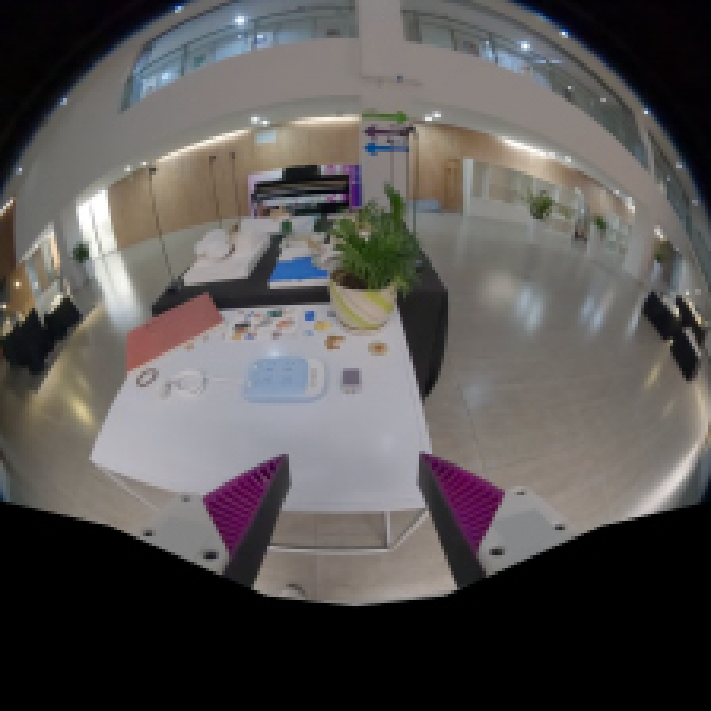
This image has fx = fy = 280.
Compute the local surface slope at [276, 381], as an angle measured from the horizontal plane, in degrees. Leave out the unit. 7
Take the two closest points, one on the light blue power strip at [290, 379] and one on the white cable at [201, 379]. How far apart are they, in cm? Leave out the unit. 10.9
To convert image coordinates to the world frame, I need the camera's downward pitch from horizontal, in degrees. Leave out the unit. 41
